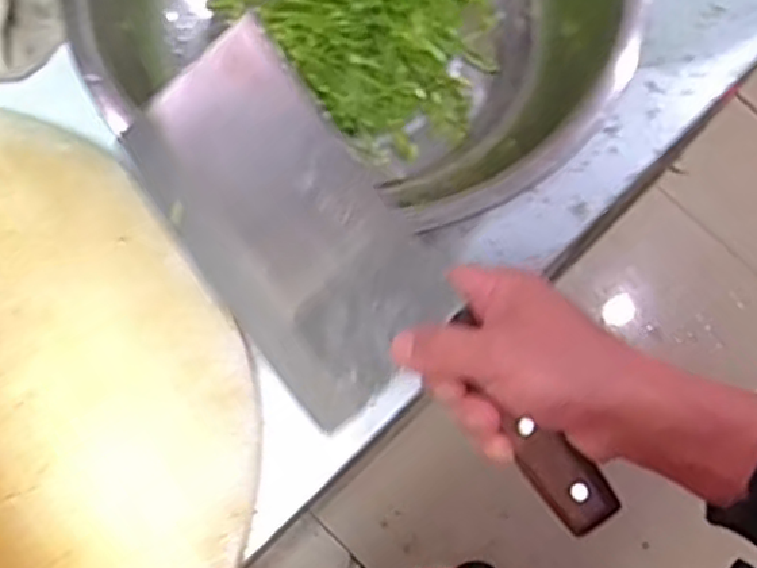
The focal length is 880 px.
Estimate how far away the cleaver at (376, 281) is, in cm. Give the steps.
Endpoints: (206, 49), (582, 536)
True size ≈ 32.5 cm
Size in pixels = √((582 - 206)² + (536 - 49)²) = 615 px
Depth = focal length × true size / size in pixels = 880 × 32.5 / 615 = 46.5 cm
